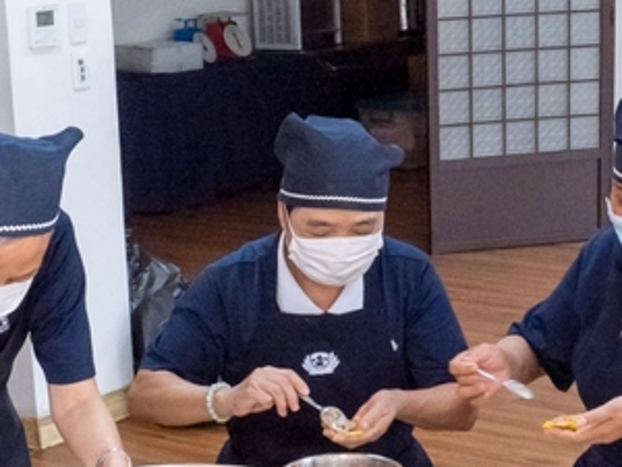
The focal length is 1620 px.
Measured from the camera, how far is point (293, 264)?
2.97 meters

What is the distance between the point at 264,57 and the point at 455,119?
6.05ft

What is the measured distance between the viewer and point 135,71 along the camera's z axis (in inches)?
351

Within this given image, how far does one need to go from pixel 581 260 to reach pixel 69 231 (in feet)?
3.08

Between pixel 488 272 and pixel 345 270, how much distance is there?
466cm

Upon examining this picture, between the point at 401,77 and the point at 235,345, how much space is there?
746cm

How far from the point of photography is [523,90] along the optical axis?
8.05m

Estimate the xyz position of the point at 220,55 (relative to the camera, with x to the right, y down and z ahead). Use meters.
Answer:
(-0.53, -1.03, 9.51)

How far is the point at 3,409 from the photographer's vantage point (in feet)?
8.90

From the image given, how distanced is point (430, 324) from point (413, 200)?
6.18 meters

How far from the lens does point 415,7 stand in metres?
10.5

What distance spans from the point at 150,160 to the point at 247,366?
5848 mm

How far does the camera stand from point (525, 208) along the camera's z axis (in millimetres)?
8101

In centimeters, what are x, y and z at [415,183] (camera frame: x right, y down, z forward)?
(61, -29, 970)

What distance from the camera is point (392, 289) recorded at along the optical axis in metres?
3.01

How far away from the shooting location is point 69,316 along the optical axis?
2.50 metres

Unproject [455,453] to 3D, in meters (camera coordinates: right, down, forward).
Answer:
(0.46, 0.71, 5.21)
